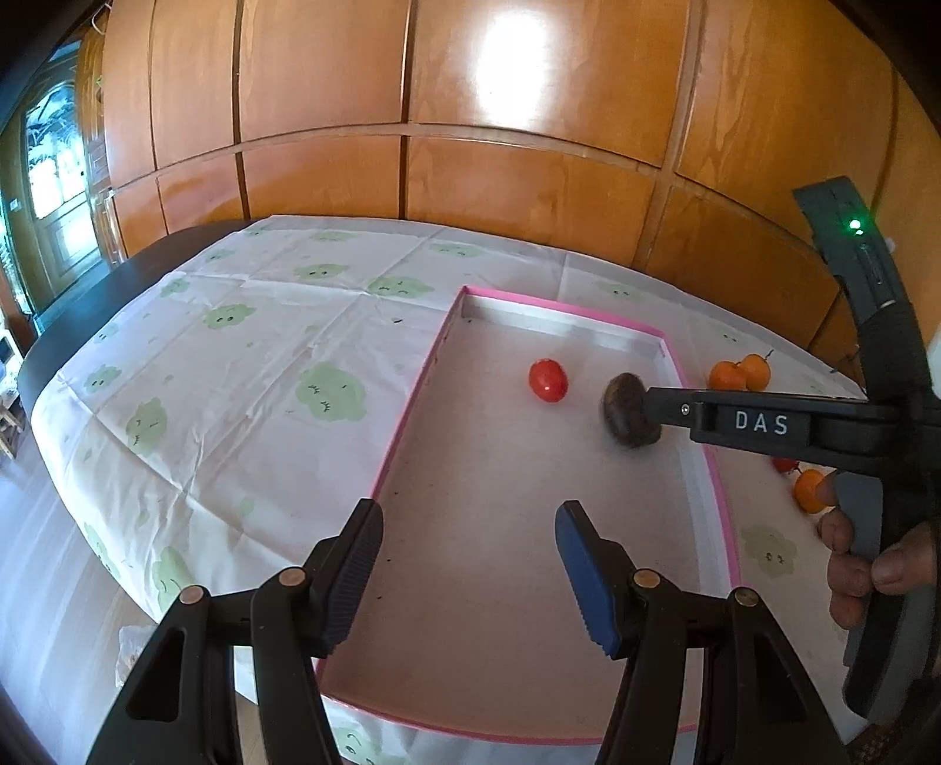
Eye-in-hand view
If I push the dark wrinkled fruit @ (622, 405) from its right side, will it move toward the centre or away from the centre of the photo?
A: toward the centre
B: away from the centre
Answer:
A: toward the centre
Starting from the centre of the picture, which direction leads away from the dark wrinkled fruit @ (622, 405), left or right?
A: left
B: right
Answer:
A: left
